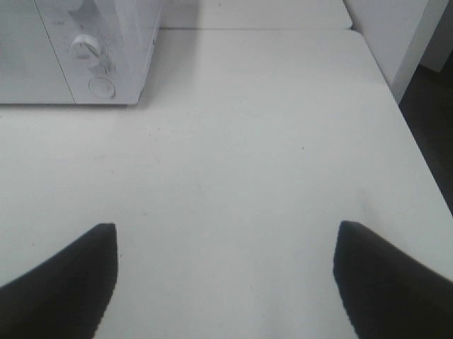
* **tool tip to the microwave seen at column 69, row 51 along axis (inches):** 15.0
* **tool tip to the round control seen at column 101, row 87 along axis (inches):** 16.0
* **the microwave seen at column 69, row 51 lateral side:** left
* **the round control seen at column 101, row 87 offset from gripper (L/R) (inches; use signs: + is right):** -6.6
